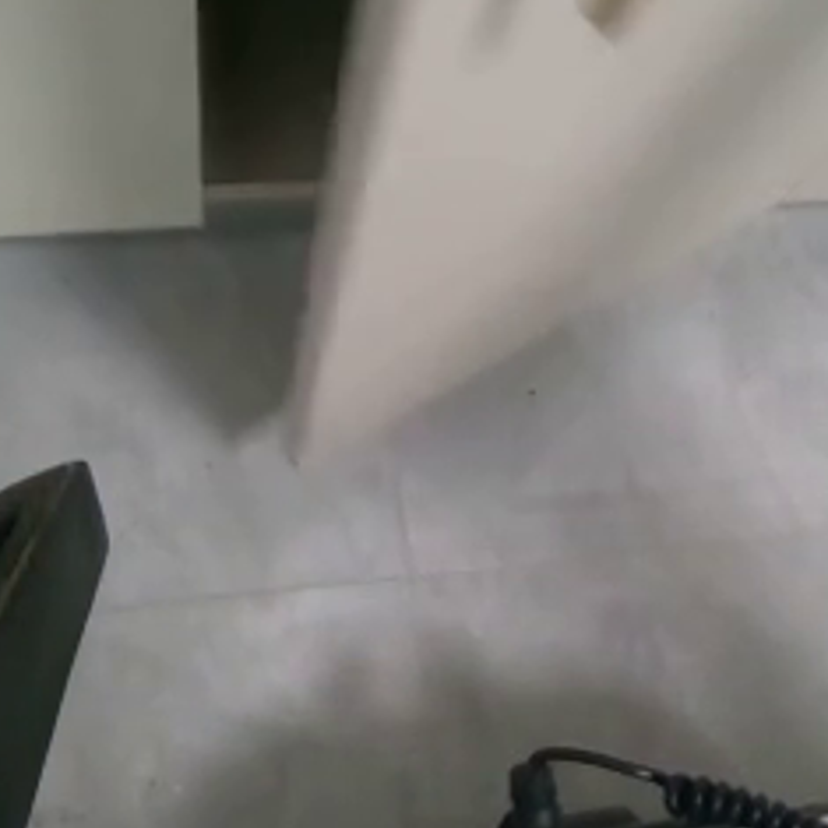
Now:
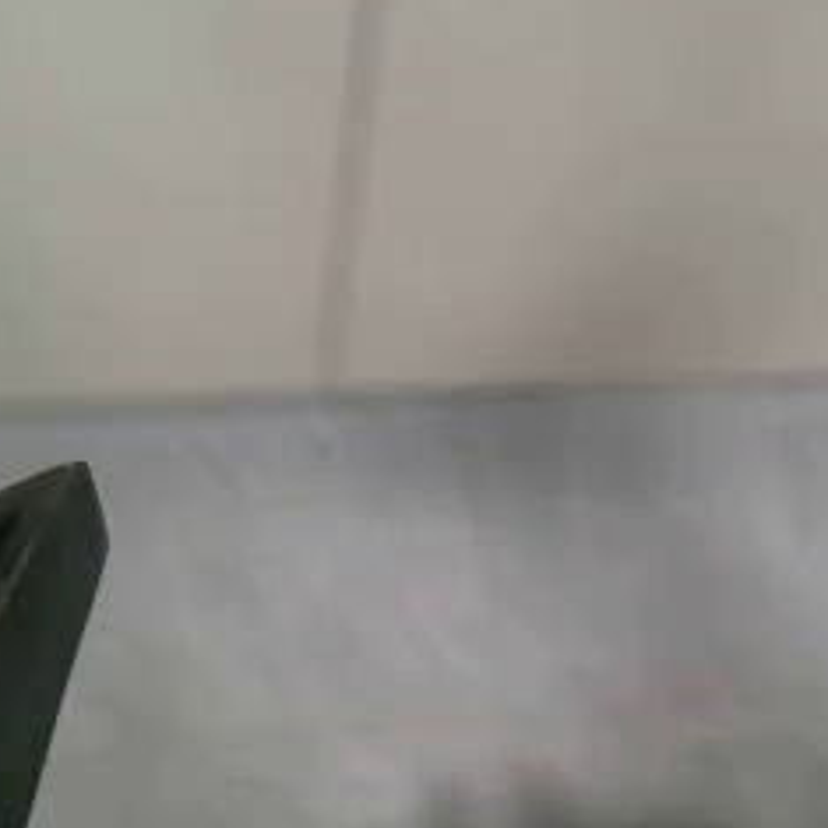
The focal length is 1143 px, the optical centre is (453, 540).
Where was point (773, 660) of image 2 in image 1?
[697, 514]
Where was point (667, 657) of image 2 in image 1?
[586, 512]
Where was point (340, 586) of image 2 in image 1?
[231, 440]
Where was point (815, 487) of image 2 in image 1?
[752, 324]
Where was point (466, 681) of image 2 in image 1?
[370, 542]
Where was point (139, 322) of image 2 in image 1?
out of view
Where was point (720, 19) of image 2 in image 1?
out of view
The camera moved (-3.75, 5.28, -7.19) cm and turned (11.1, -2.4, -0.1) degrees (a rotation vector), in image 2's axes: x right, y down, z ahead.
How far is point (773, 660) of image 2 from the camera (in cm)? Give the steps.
Match in image 1: (697, 514)
Lens distortion: small
Without the rotation = (697, 514) rotated by (-11.1, 2.4, 0.1) degrees = (752, 739)
Parallax in y = 739 - 660 = 79 px
Pixels from centre = 739 - 540 = 199 px
Depth = (focal length · move down - pixels from centre · move ahead) / parallax = (1143 · 5.28 - 199 · (-7.19)) / 79 = (6035.04 - (-1430.81)) / 79 = 7465.85 / 79 = 94.5 cm
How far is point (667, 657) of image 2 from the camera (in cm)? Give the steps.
Match in image 1: (586, 512)
Lens distortion: small
Without the rotation = (586, 512) rotated by (-11.1, 2.4, 0.1) degrees = (637, 736)
Parallax in y = 736 - 657 = 79 px
Pixels from centre = 736 - 540 = 196 px
Depth = (focal length · move down - pixels from centre · move ahead) / parallax = (1143 · 5.28 - 196 · (-7.19)) / 79 = (6035.04 - (-1409.24)) / 79 = 7444.28 / 79 = 94.2 cm
